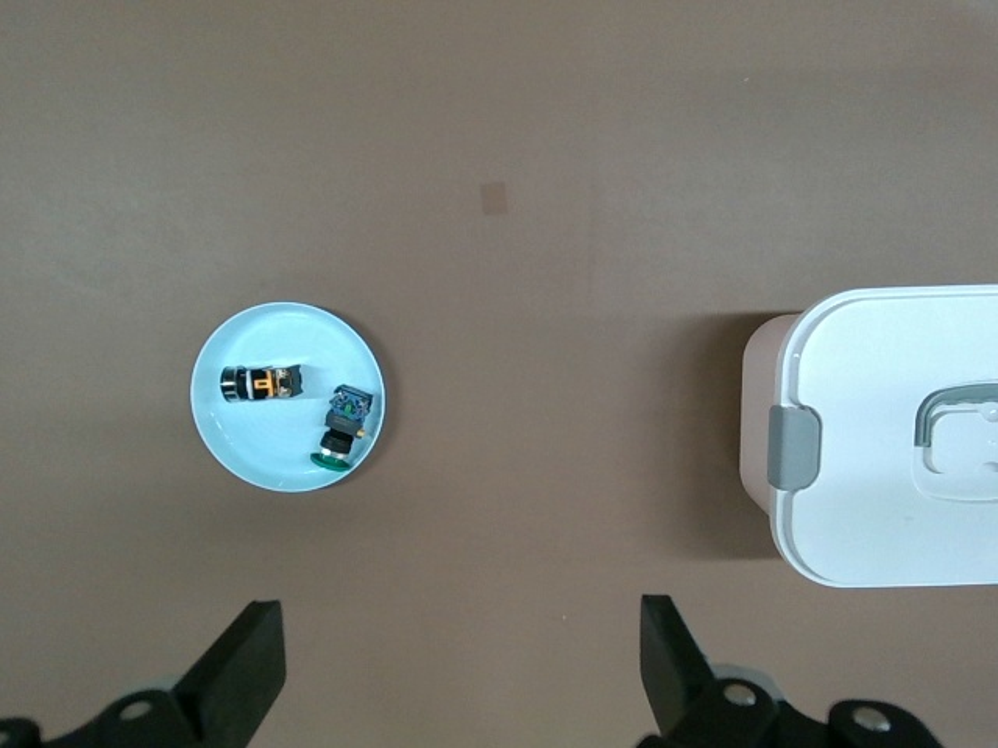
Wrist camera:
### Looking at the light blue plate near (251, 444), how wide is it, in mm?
My estimate is 189 mm.

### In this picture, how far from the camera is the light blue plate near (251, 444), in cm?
Maybe 59.9 cm.

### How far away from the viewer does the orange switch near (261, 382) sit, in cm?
The depth is 55.7 cm.

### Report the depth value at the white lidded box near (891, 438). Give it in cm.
44.9 cm from the camera.

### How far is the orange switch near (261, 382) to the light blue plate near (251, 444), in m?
About 0.080 m, straight-line.

